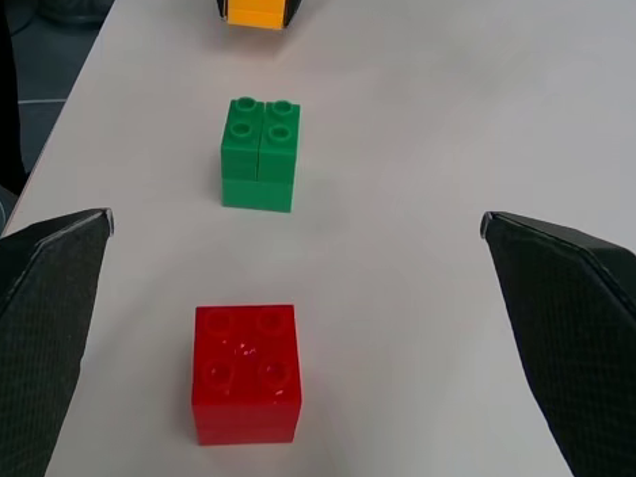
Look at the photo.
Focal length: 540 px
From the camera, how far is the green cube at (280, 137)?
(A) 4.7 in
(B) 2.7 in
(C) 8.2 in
C
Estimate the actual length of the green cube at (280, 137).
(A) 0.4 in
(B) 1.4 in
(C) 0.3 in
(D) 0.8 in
B
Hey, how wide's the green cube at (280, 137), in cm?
1.4 cm
